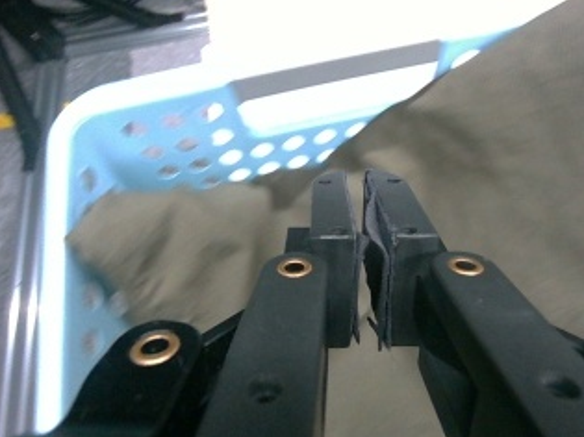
1. Length of the straight line joining pixel <482, 56> and pixel <308, 21>? Use millimetres.
I get 159 mm.
2. Does pixel <299, 391> appear deeper in the image than pixel <8, 399>?
no
3. Say the depth of pixel <482, 56>. Use millimetres.
Its depth is about 160 mm.
4. Would you say pixel <360, 93> or pixel <26, 128> is farther from the camera?
That's pixel <26, 128>.
